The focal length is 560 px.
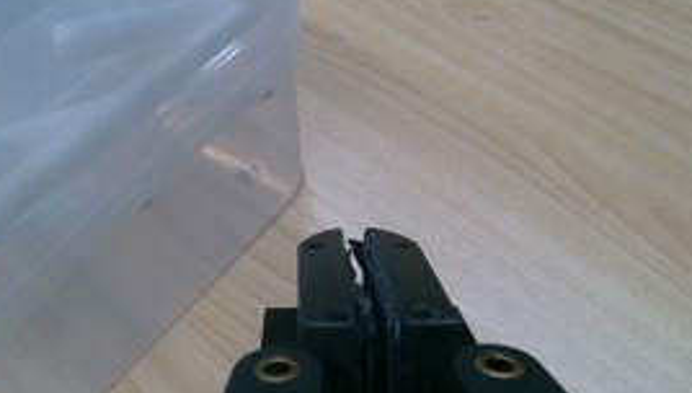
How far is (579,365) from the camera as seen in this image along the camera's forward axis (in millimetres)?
237

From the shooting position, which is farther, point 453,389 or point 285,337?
point 285,337

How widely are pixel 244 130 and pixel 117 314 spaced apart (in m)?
0.08

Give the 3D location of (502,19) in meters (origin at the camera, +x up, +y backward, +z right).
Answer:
(0.104, -0.347, 0.092)

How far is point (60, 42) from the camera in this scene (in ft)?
0.47

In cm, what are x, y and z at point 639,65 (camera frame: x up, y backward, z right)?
(7.1, -32.5, 16.1)

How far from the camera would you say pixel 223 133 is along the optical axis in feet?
0.65

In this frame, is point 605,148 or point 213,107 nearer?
point 213,107

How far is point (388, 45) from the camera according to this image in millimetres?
337

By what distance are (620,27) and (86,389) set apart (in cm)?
34.0

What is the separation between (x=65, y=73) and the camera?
0.480ft

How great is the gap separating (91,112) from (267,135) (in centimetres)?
8.4

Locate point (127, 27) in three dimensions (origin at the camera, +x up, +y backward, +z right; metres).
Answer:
(0.047, -0.155, -0.061)

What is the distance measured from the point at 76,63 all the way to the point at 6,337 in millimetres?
79

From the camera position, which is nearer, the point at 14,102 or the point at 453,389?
the point at 453,389

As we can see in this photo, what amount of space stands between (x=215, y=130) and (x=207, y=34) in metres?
0.03

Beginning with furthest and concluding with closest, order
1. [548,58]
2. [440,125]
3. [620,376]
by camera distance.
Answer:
[548,58], [440,125], [620,376]

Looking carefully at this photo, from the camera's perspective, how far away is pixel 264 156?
233mm

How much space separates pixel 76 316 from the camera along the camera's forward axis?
0.612ft

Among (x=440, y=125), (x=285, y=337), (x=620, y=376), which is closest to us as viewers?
(x=285, y=337)

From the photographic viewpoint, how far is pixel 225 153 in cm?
20.8

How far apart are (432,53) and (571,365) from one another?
7.32 inches

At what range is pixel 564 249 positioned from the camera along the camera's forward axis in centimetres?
26.5
